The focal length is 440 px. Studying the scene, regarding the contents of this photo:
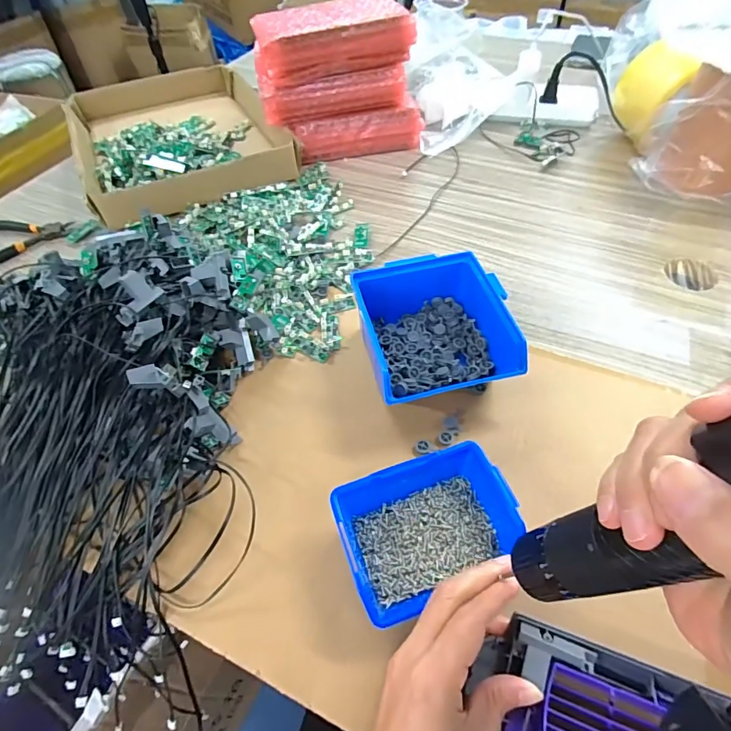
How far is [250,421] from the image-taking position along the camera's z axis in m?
0.384

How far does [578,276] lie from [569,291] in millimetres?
30

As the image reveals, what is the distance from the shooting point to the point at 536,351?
42.5cm

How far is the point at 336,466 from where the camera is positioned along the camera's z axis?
1.165 ft

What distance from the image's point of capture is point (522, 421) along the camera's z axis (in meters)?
0.366

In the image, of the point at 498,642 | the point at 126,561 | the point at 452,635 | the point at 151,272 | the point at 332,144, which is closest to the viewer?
the point at 452,635

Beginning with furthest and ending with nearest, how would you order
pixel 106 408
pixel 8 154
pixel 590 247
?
pixel 8 154 → pixel 590 247 → pixel 106 408

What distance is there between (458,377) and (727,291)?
1.055 ft

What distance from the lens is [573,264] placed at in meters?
0.496

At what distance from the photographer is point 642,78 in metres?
0.608

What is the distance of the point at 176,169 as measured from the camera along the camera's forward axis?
1.991 ft

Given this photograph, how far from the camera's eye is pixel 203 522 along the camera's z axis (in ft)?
1.089

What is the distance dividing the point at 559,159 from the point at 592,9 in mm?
2235

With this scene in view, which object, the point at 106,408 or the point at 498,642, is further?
the point at 106,408

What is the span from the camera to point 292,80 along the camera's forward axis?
1.961ft

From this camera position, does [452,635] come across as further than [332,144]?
No

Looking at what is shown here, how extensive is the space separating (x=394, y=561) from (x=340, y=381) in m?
0.169

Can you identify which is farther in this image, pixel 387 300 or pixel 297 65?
pixel 297 65

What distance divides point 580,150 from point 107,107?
80.7 cm

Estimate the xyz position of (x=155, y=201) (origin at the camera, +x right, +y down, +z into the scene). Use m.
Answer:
(-0.276, -0.214, 0.576)

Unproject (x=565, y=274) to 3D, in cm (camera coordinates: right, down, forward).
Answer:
(22.2, -10.1, 48.6)

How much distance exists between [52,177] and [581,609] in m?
0.860

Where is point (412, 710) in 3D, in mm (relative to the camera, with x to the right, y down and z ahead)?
(22, 163, 209)
